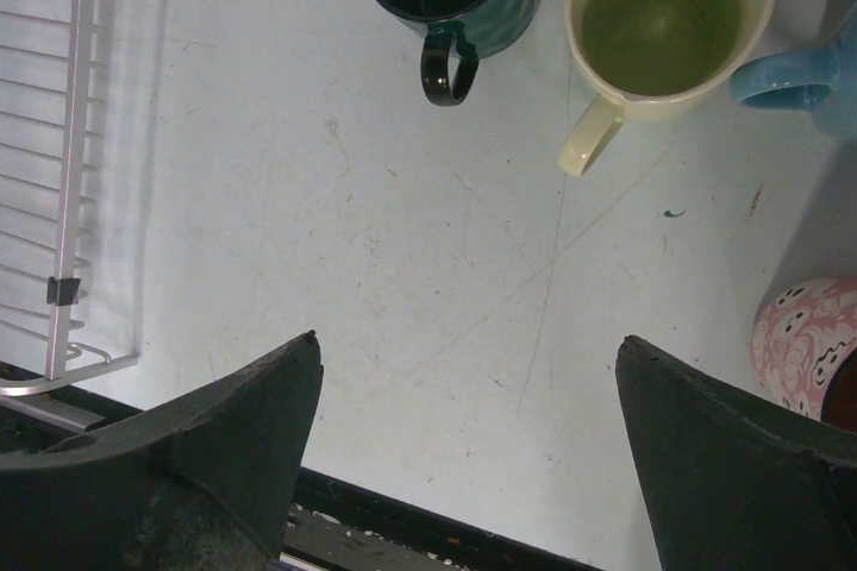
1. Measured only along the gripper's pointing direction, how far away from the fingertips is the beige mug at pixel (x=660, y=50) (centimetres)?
About 21.8 centimetres
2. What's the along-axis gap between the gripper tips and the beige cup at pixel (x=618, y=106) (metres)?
About 0.140 metres
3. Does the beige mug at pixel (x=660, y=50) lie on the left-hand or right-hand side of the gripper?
Right
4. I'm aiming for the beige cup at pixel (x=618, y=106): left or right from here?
Right
